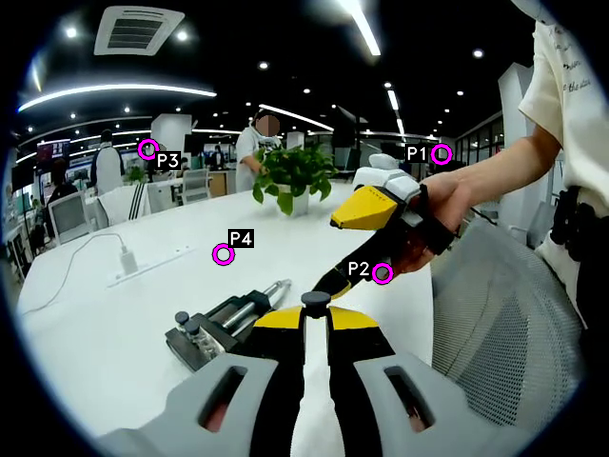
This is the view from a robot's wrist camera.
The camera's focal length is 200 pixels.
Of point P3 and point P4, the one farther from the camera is point P3.
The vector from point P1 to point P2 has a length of 635 cm.
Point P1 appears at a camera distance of 487 cm.
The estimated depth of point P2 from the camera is 19 cm.
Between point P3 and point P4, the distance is 588 cm.
